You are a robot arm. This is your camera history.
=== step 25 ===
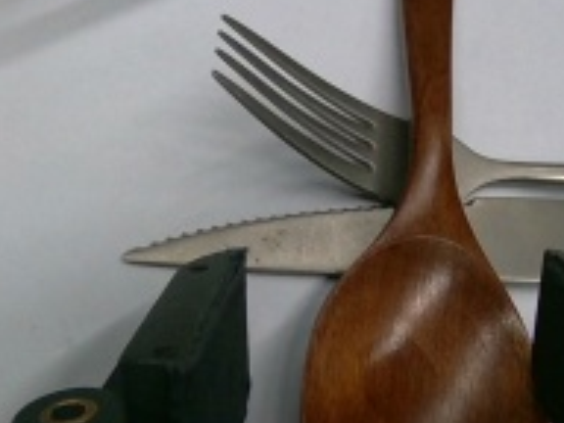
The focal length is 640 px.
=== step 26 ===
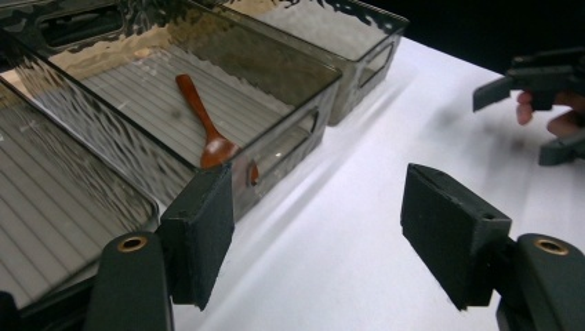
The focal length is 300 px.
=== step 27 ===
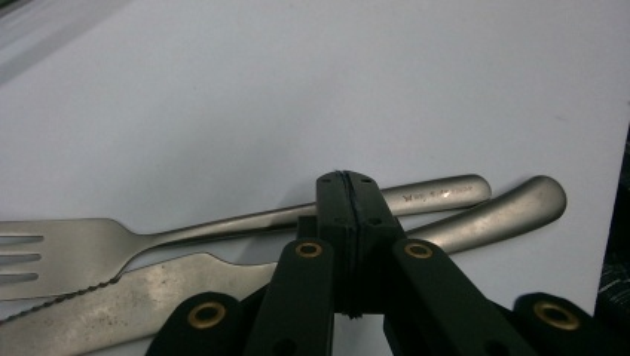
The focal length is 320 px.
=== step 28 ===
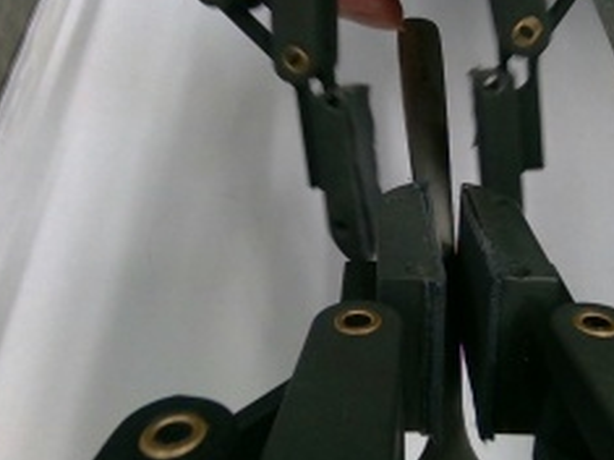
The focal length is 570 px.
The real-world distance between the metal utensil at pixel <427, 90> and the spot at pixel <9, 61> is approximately 20.8 cm.
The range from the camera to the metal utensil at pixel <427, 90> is 13.7 cm.
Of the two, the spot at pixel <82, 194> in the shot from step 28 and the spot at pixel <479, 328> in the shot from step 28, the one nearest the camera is the spot at pixel <479, 328> in the shot from step 28.
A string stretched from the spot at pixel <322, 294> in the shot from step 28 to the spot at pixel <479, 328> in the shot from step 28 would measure 11.7 cm.
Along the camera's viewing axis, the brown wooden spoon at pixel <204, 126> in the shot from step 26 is 28.7 cm out.
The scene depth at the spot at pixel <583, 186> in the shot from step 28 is 19.7 cm.
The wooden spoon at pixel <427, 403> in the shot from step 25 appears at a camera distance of 8.5 cm.
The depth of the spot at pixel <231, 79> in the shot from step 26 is 34.5 cm.
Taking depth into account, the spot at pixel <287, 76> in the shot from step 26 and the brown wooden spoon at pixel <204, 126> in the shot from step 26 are 9.3 cm apart.
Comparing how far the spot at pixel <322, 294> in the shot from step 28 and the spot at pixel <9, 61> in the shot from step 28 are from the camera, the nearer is the spot at pixel <322, 294> in the shot from step 28.
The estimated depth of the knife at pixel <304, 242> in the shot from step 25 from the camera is 13.1 cm.
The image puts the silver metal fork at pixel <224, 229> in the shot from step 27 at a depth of 11.2 cm.
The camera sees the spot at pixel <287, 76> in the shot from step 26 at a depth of 29.2 cm.
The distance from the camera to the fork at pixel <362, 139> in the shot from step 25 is 14.1 cm.
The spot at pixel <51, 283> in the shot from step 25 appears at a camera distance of 12.3 cm.
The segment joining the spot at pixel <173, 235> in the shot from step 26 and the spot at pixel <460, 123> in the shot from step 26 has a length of 37.7 cm.
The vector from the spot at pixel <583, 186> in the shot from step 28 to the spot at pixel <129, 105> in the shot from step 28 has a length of 18.7 cm.
